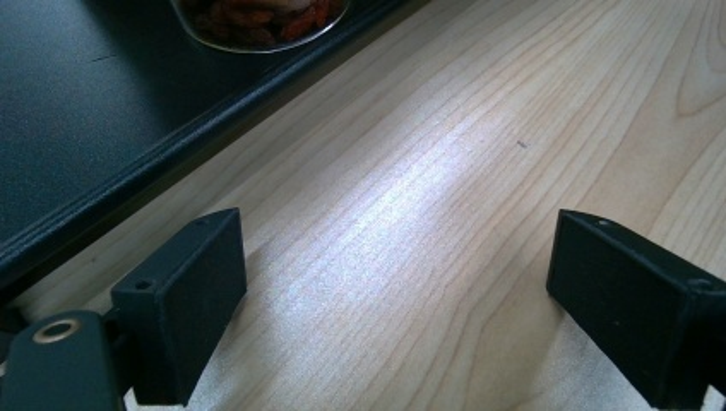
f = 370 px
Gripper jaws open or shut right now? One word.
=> Open
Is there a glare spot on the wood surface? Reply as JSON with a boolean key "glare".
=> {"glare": true}
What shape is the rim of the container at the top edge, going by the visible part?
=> The visible part of its rim is curved, so it looks round.
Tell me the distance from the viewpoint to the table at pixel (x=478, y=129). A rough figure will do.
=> The camera is 5 inches from the table at pixel (x=478, y=129).
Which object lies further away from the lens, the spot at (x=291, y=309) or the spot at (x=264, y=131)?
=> The farther one is the spot at (x=264, y=131).
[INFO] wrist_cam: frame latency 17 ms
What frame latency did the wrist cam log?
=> 17 ms
